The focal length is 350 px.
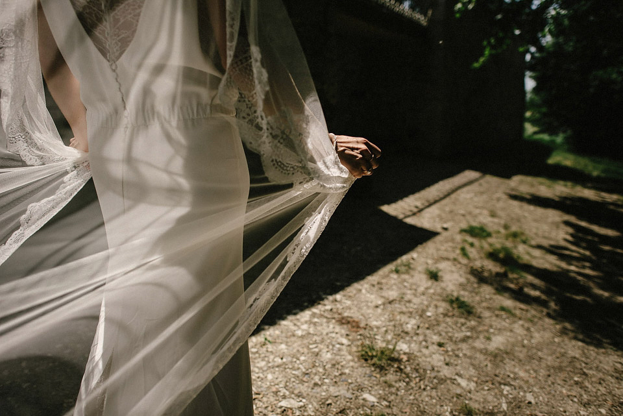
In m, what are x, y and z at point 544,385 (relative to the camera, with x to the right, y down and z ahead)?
(1.53, 1.16, 2.32)

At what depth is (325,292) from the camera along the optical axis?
311 centimetres

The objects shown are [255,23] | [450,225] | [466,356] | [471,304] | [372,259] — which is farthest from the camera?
[450,225]

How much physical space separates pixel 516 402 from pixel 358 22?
19.3 feet

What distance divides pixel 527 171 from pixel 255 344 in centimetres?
974

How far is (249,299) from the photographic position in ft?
3.57

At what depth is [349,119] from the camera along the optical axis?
23.4 feet

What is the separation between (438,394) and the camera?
2.15 m

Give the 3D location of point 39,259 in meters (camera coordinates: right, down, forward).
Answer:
(-1.02, 0.19, 1.33)

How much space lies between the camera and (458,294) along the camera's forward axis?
3281 mm

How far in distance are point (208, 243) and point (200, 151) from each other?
0.26 m

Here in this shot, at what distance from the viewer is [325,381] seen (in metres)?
2.18

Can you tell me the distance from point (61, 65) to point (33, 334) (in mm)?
823

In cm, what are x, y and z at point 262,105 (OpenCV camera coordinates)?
(-13, -27, 93)

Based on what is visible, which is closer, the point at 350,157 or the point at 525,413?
the point at 350,157

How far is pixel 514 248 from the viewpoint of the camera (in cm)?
450

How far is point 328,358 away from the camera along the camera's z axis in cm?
236

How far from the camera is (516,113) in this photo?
15273mm

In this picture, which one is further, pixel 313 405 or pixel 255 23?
pixel 313 405

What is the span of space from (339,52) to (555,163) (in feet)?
30.8

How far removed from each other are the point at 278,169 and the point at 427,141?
29.2 ft

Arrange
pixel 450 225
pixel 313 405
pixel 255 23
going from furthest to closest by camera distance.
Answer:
pixel 450 225 → pixel 313 405 → pixel 255 23
